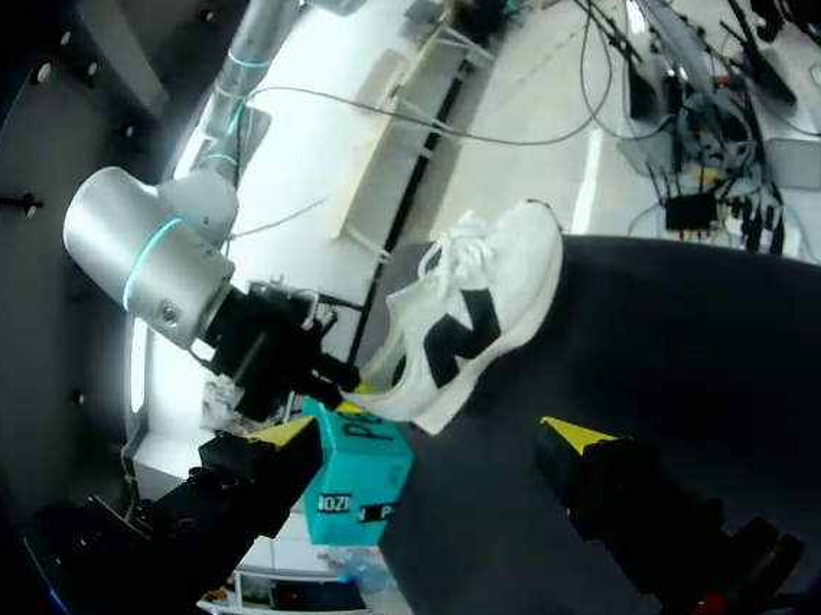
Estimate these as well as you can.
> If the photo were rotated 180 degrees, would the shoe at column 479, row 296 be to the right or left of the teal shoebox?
left
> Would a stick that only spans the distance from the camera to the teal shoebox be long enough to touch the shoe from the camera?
yes
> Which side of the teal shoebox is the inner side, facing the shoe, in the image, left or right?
right
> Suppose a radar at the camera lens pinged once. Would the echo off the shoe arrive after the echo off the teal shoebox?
no
